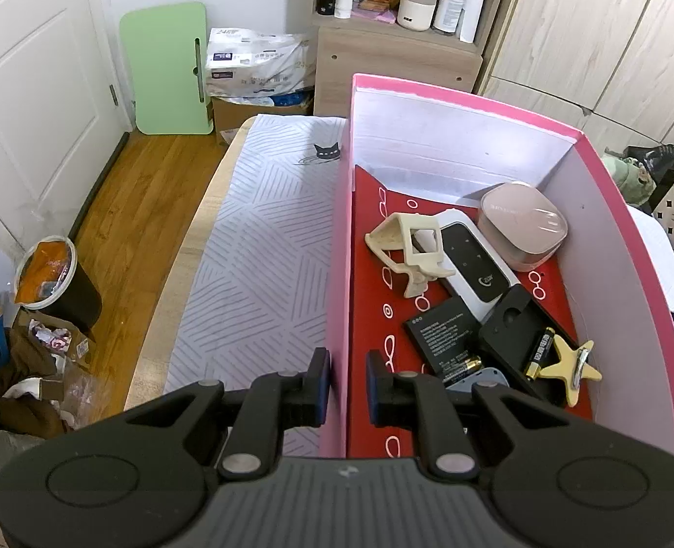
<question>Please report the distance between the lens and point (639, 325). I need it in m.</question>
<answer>0.180 meters</answer>
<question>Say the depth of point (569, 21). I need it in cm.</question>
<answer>63.2 centimeters</answer>
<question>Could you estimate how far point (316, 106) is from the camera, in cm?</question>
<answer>102.3 centimeters</answer>
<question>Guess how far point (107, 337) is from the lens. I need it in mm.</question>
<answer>938 millimeters</answer>
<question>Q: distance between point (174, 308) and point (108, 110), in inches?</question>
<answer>56.5 inches</answer>
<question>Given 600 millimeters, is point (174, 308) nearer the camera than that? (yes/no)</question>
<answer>yes</answer>
